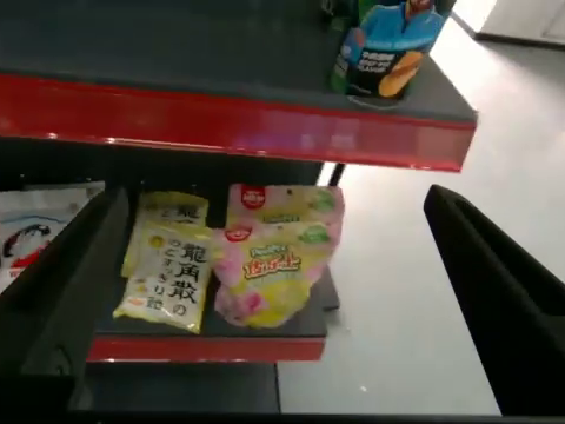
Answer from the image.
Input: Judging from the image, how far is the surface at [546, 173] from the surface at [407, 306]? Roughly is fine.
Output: Around 139 cm, point to point.
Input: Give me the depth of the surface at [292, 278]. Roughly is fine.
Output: Estimated at 57 cm.
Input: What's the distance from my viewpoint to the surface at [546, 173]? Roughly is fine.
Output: Estimated at 229 cm.
